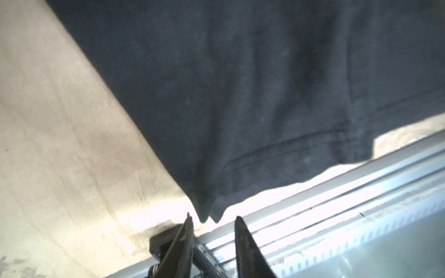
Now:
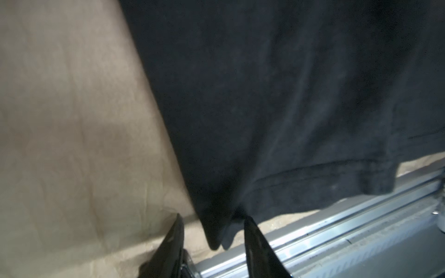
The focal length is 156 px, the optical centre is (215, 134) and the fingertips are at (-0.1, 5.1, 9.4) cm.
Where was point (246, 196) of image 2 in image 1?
[225, 176]
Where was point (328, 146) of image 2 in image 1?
[292, 121]
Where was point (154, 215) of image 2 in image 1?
[149, 196]
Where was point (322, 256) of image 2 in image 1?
[331, 230]
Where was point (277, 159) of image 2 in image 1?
[247, 139]
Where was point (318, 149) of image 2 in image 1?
[284, 126]
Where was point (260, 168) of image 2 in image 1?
[227, 150]
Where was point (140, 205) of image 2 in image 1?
[136, 189]
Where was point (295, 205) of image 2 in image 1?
[274, 180]
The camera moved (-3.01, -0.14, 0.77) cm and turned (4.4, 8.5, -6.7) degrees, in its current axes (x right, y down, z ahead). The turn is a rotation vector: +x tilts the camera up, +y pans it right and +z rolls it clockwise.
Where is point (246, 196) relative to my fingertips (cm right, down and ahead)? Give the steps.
In image 1: (225, 176)
Lens distortion: small
With the camera's turn undone = (225, 176) rotated by (-4.4, -8.5, 6.7) degrees = (196, 189)
Disparity in x = 196 − 246 = -50 px
Pixels from centre = 196 − 215 = -19 px
Depth = (focal length × move right − pixels from centre × move ahead) / disparity = (156 × (-3.01) − (-19) × 0.77) / (-50) = (-469.56 − (-14.63)) / (-50) = -454.93 / (-50) = 9.1 cm
Right of the camera ≈ 1.8 cm
Down from the camera ≈ 3.4 cm
From the fingertips = (right, down, depth) − fingertips = (1.8, 3.4, 9.1) − (-0.1, 5.1, 9.4) = (1.9, -1.7, -0.3) cm
Between the fingers? maybe
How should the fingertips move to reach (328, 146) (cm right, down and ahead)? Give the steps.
In image 1: (292, 121)
Lens distortion: small
With the camera's turn undone = (292, 121) rotated by (-4.4, -8.5, 6.7) degrees = (265, 141)
Disparity in x = 265 − 328 = -63 px
Pixels from centre = 265 − 215 = 50 px
Depth = (focal length × move right − pixels from centre × move ahead) / disparity = (156 × (-3.01) − 50 × 0.77) / (-63) = (-469.56 − 38.5) / (-63) = -508.06 / (-63) = 8.1 cm
Right of the camera = (x − centre x) × depth / focal length = (328 − 215) × 8.1 / 156 = 5.9 cm
Down from the camera = (y − centre y) × depth / focal length = (146 − 134) × 8.1 / 156 = 0.6 cm
From the fingertips = (right, down, depth) − fingertips = (5.9, 0.6, 8.1) − (-0.1, 5.1, 9.4) = (6.0, -4.5, -1.3) cm
Between the fingers? no
